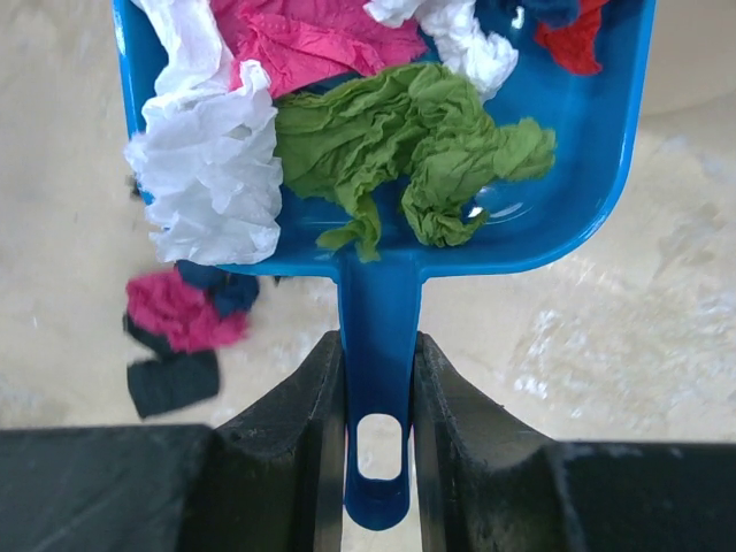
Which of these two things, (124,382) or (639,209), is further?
(124,382)

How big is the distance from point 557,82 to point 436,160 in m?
0.041

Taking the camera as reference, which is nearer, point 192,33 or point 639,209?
point 192,33

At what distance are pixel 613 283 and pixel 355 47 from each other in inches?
14.28

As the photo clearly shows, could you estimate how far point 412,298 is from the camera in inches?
4.85

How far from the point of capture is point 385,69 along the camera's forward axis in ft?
0.379

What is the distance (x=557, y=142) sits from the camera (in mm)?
129

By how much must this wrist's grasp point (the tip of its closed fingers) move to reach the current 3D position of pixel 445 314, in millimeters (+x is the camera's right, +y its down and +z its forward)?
(63, 5, 278)

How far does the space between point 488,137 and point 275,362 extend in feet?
1.194

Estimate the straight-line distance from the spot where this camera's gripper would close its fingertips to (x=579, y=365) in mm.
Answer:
324

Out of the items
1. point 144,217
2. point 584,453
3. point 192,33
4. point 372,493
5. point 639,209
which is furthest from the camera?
point 144,217

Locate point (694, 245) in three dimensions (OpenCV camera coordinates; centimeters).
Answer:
(27.0, -2.5, 40.1)

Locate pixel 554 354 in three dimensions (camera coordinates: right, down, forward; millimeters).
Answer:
(159, 67, 418)

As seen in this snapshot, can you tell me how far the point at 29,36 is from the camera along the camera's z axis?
0.453 m

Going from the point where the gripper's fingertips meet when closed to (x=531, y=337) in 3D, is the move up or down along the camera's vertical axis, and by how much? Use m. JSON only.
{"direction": "down", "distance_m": 0.024}

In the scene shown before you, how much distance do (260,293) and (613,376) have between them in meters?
0.312

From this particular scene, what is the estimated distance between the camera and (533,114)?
12.8 cm

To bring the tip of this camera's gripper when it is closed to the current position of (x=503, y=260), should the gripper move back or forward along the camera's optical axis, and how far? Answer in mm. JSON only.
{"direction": "back", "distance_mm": 28}

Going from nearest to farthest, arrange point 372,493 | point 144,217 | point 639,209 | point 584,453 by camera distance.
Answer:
point 584,453
point 372,493
point 639,209
point 144,217

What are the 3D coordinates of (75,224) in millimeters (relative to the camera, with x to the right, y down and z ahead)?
(-264, -46, 457)

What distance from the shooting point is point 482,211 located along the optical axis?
0.134 m

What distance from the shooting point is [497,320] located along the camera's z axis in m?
0.421

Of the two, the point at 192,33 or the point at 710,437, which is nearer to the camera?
the point at 192,33

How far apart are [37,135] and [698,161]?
572mm

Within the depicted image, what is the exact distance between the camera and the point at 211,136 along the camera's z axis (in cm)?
10.5

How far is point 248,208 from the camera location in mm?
111

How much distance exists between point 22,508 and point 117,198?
47.4 cm
